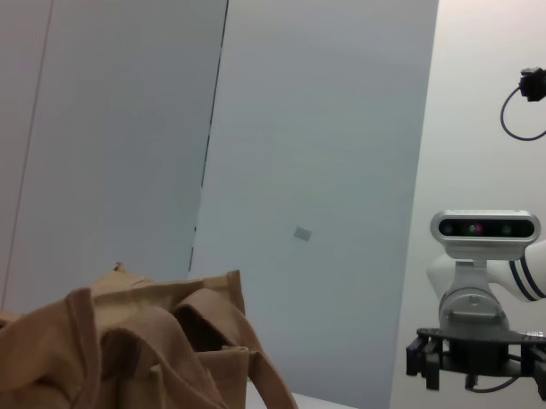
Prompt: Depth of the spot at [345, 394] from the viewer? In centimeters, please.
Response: 90.5 centimeters, roughly.

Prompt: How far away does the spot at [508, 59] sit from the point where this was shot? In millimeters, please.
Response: Close to 1632 millimeters.

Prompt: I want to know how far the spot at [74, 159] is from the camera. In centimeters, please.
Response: 67.9 centimeters, roughly.

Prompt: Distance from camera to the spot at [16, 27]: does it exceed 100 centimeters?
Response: no

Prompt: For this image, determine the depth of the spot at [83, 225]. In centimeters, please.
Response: The depth is 70.6 centimeters.

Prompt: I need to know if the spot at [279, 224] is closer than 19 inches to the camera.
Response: no

